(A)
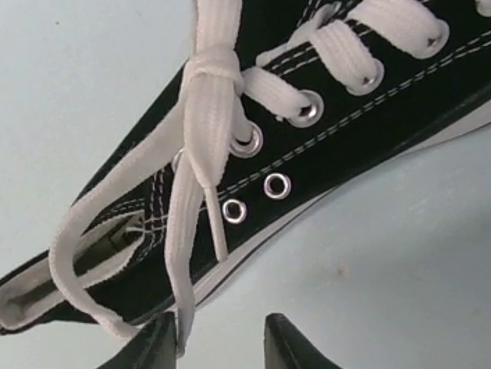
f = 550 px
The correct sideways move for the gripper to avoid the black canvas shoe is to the left.
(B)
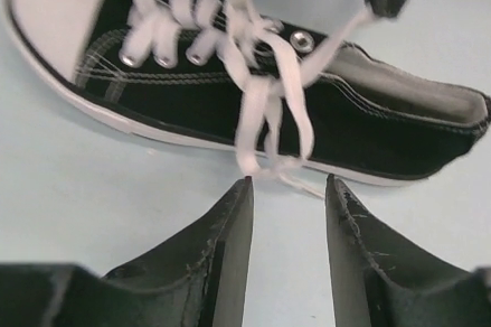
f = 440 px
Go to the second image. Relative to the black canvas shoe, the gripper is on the right.
